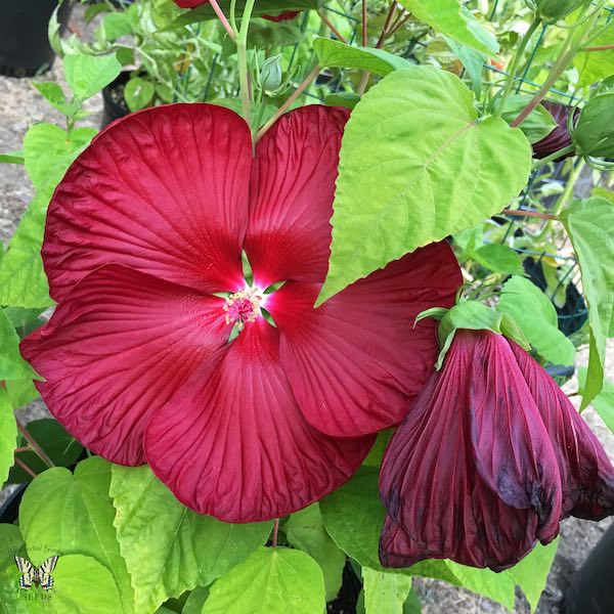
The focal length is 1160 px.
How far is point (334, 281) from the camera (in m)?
0.452
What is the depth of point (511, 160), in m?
0.483
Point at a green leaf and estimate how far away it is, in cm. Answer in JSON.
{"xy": [417, 171], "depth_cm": 46.8}
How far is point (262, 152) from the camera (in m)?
0.550
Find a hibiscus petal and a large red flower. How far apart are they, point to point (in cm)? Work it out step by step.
Hibiscus petal: pixel (247, 439), depth ≈ 52.8 cm
Large red flower: pixel (178, 322), depth ≈ 55.3 cm
Difference across the image ≈ 6.3 cm
Depth difference = 55.3 - 52.8 = 2.5 cm
Distance = √(difference across the image² + depth difference²) = √(6.3² + 2.5²) = 6.8 cm
